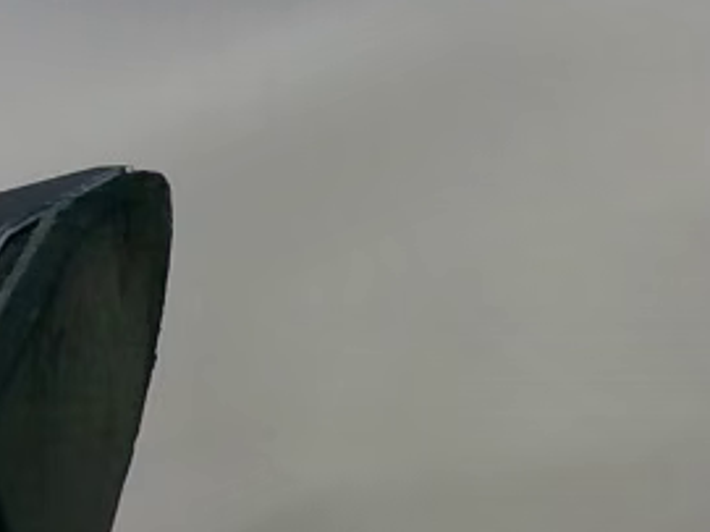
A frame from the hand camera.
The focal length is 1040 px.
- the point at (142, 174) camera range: 0.09 meters
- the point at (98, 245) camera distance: 0.08 meters
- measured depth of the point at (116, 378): 0.09 meters
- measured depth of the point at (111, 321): 0.08 meters
